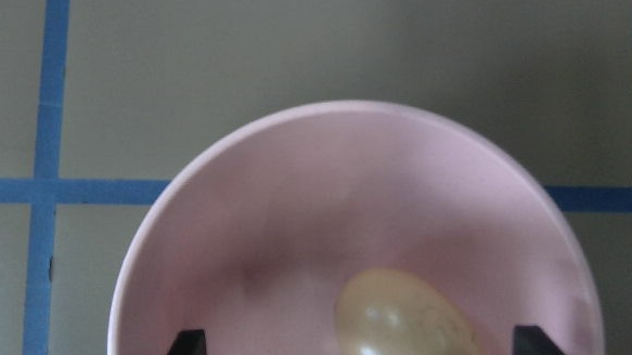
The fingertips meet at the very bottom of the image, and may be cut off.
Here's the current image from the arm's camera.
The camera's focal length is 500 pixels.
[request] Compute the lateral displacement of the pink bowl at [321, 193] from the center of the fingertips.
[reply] 11 millimetres left
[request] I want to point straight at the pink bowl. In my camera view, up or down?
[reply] up
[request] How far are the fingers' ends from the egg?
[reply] ~18 millimetres
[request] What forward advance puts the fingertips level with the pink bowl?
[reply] ~22 millimetres
